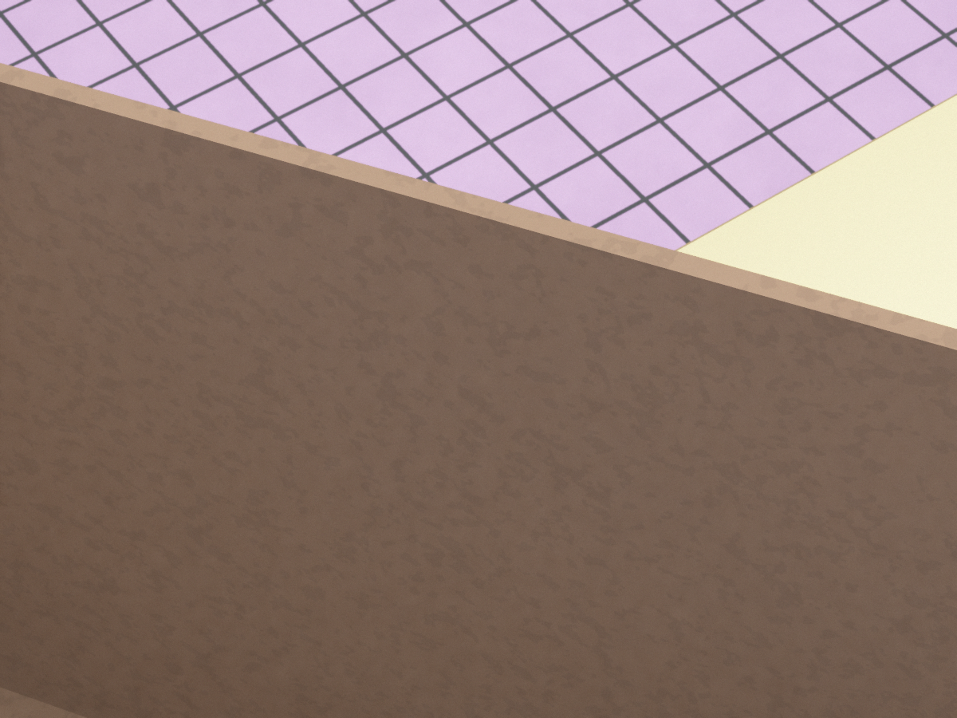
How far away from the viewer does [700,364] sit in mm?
414

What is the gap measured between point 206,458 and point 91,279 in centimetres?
4.9

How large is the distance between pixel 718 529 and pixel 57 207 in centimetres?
13.0

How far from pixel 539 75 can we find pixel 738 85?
136 mm

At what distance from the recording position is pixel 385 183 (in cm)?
41.3

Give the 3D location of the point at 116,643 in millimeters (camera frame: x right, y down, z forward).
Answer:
(-81, 63, 569)

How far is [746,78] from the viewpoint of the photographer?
1740 millimetres

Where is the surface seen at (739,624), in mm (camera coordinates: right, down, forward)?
(48, 48, 466)

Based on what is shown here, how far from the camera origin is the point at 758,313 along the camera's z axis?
39.8cm

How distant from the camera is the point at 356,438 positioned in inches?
18.48

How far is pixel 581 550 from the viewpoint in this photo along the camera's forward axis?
1.535 feet

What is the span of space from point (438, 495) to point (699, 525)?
0.053 metres

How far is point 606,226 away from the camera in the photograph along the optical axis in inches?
65.30

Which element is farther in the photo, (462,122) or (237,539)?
(462,122)

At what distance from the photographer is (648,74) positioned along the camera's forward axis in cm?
174.6

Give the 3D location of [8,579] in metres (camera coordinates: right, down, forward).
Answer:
(-0.104, 0.049, 0.567)

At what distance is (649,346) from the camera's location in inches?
16.35

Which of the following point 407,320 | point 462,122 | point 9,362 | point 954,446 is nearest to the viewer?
point 954,446

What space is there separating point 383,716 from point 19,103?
0.572 ft

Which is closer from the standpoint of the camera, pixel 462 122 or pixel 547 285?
pixel 547 285

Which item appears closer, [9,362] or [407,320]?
[407,320]

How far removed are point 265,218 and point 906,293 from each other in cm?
29.4

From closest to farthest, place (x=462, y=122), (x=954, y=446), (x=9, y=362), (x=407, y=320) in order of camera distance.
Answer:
1. (x=954, y=446)
2. (x=407, y=320)
3. (x=9, y=362)
4. (x=462, y=122)
